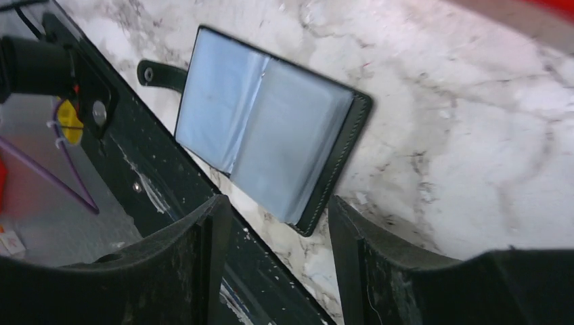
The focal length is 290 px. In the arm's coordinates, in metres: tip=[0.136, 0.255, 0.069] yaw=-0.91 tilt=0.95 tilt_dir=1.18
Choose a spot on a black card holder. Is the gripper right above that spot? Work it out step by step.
Black card holder: at (158, 74)
Going straight down, the gripper lands at: (323, 187)
Offset right in the image ≈ -0.143 m
Offset up in the image ≈ 0.085 m
Image right, in the arm's axes = (cos(yaw), sin(yaw)) = (cos(-0.91), sin(-0.91)) = (0.614, -0.790)
Image up, in the arm's axes = (-sin(yaw), cos(yaw)) = (0.790, 0.614)
Move = offset right × image right + offset up × image up = -0.143 × (0.614, -0.790) + 0.085 × (0.790, 0.614) = (-0.021, 0.165) m
Target = tip + move = (0.136, 0.255) + (-0.021, 0.165) = (0.115, 0.420) m
Length of the move = √((-0.021)² + 0.165²) = 0.166 m
Lined up (within 0.02 m)? 0.166 ≥ 0.02, so no
